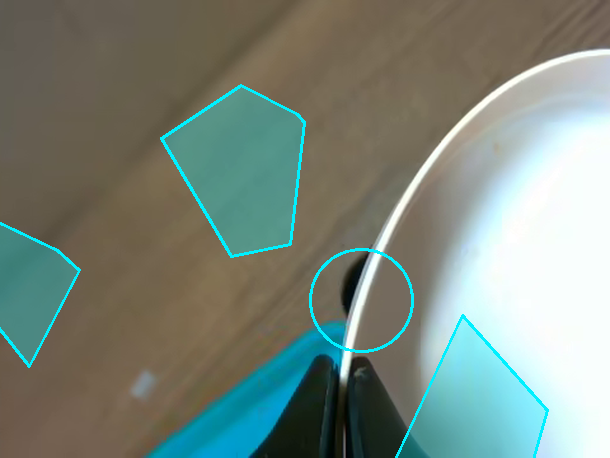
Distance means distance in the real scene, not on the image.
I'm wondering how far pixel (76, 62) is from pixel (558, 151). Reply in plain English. Just about 0.45 m.
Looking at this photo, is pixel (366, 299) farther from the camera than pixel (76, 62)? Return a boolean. false
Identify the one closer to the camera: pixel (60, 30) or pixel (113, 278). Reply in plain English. Going with pixel (60, 30).
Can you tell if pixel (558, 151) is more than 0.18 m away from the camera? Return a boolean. false
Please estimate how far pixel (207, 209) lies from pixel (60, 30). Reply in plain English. Best guess: 0.21 m.
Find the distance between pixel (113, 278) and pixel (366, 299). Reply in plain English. Approximately 0.44 m.
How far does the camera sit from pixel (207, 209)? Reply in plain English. I'd say 0.42 m.
